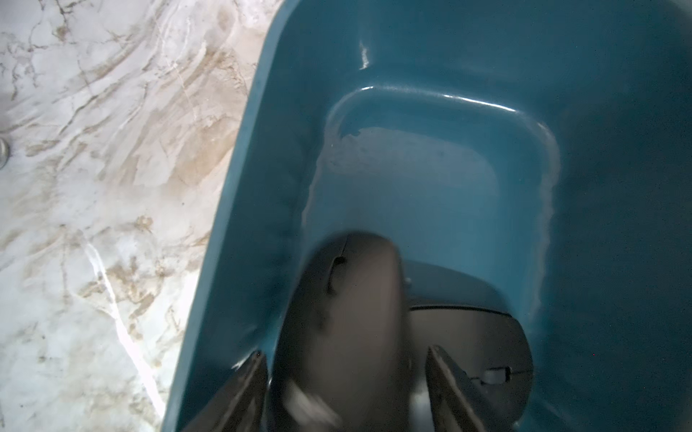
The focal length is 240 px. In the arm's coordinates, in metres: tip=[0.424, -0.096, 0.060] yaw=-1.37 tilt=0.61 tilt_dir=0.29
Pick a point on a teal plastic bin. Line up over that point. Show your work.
Teal plastic bin: pixel (599, 186)
Spot straight below the gripper: (347, 330)
Offset right in the image ≈ 0.116 m
Offset up in the image ≈ 0.068 m
Image right, in the arm's axes = (cos(yaw), sin(yaw)) = (cos(-1.37), sin(-1.37)) = (0.199, -0.980)
Image up, in the arm's axes = (-sin(yaw), cos(yaw)) = (0.980, 0.199)
Move = offset right · image right + offset up · image up = 0.116 · (0.199, -0.980) + 0.068 · (0.980, 0.199) = (0.090, -0.100) m
New position = tip + move = (0.424, -0.096) + (0.090, -0.100) = (0.514, -0.196) m
Distance to move = √(0.090² + (-0.100)²) = 0.135 m
Already lined up (within 0.02 m)? 0.135 ≥ 0.02, so no
